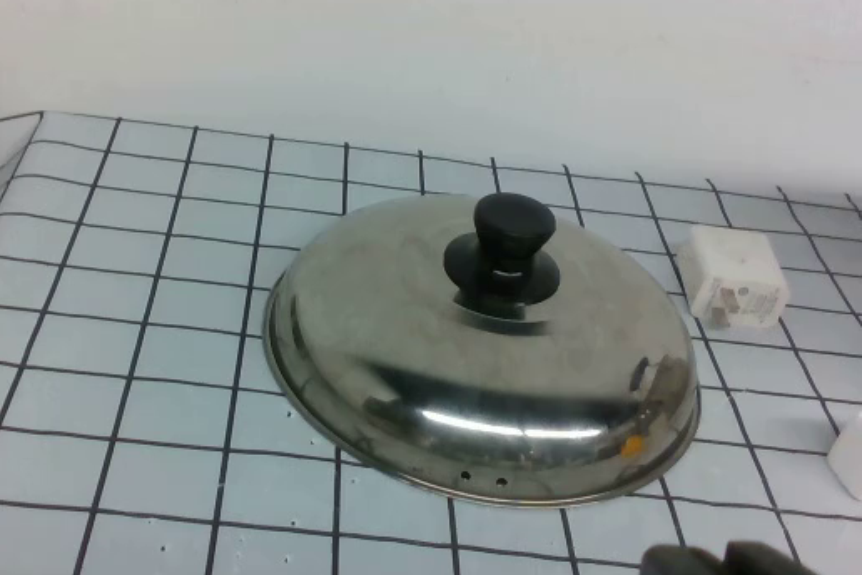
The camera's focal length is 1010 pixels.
(1) How big is the lid located at (507, 363) along its longest side in inches?
Solution: The span of the lid located at (507, 363) along its longest direction is 8.3 inches.
(2) Quick one: depth of the white block located at (730, 271) in inches?
Solution: The distance between the lens and the white block located at (730, 271) is 22.6 inches.
